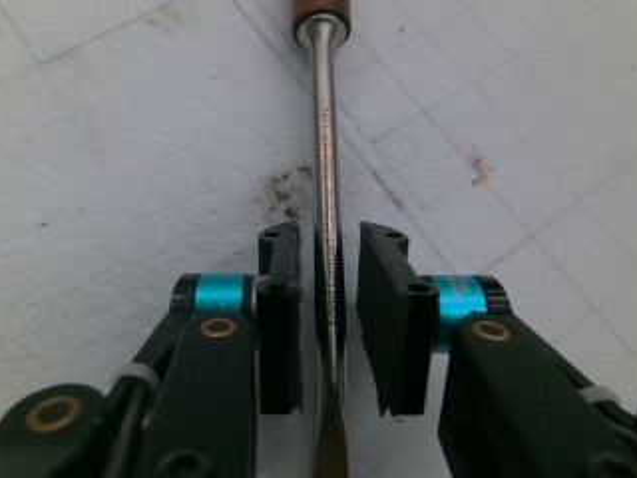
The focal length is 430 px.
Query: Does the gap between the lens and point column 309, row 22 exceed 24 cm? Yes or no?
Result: no
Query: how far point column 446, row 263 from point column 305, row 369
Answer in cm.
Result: 5.1 cm
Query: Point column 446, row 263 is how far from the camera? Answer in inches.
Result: 4.8 in
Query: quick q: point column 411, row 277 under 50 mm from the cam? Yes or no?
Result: no
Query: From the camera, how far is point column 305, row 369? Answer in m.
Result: 0.095 m
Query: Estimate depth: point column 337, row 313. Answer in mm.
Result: 92 mm
